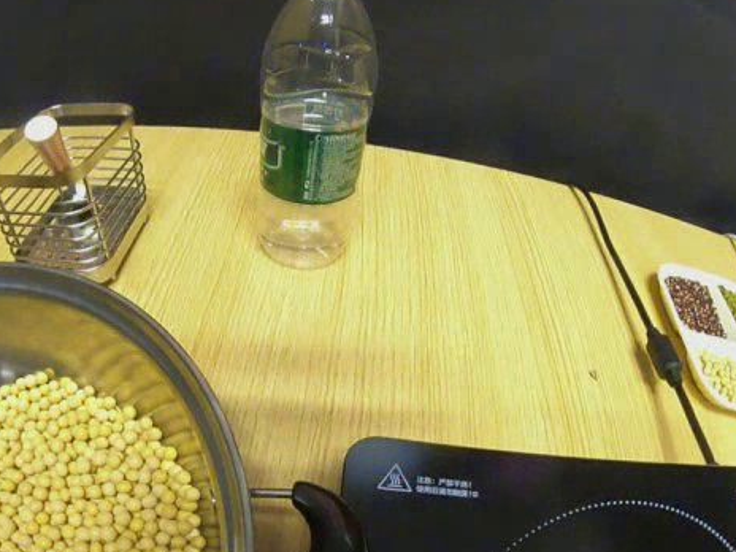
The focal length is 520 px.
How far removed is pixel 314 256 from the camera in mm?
323

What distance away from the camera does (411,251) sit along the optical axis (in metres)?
0.37

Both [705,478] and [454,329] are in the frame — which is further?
[454,329]

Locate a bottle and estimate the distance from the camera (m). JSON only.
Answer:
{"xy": [316, 118], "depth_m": 0.258}

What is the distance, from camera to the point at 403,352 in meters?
0.29

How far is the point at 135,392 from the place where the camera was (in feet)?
0.59

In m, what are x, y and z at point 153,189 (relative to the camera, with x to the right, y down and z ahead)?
(-0.163, -0.082, 0.369)

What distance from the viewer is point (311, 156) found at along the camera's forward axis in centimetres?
27.1

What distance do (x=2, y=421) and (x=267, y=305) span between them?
0.17 m

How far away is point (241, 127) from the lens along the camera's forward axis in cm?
57.4

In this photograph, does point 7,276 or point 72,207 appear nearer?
point 7,276

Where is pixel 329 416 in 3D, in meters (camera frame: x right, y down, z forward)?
(-0.019, 0.080, 0.248)

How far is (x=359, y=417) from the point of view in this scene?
25.0 centimetres

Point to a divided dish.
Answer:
(724,340)

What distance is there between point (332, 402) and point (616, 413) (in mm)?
184

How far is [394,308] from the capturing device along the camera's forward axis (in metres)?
0.32

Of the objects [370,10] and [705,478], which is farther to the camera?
[370,10]

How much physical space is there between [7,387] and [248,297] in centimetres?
15.2

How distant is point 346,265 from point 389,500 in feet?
0.64
